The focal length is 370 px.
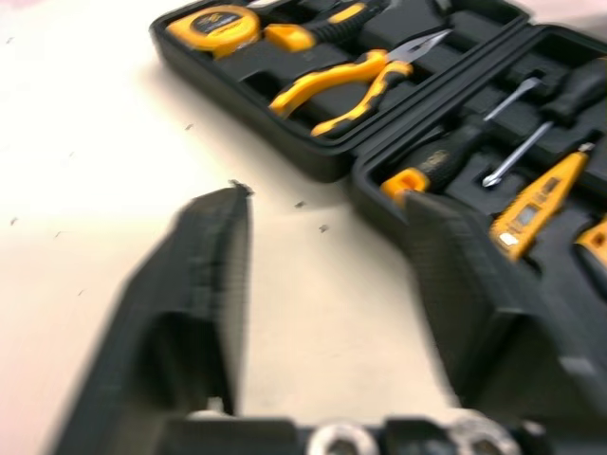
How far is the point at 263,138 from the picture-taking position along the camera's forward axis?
24.8cm

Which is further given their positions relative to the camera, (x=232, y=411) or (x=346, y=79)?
(x=346, y=79)

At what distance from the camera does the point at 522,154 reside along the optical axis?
0.670 feet

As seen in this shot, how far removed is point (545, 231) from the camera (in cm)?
17.7

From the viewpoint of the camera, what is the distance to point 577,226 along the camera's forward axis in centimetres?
17.8

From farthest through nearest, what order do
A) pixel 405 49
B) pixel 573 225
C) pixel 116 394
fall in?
pixel 405 49 → pixel 573 225 → pixel 116 394

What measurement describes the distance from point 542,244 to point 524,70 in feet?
0.433

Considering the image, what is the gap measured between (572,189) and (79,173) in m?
0.296

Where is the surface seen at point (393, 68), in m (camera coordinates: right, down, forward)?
(0.057, -0.101, 0.237)

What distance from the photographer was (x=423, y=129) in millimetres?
207

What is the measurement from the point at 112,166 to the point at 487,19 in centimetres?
29.2

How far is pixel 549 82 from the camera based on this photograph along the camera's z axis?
232 millimetres

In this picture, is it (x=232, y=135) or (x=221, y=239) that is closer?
(x=221, y=239)

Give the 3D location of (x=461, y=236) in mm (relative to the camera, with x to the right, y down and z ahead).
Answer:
(29, 2, 69)

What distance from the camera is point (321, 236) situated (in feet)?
0.678

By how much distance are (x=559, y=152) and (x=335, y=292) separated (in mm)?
143

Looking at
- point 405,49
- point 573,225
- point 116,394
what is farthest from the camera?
point 405,49

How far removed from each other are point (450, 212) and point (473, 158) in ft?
0.481

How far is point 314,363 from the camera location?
0.532ft

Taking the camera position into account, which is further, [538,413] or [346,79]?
[346,79]

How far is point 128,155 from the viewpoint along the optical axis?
255mm

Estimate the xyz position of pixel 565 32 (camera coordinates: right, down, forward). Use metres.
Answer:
(0.180, -0.133, 0.254)

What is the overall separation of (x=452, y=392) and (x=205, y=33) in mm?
272
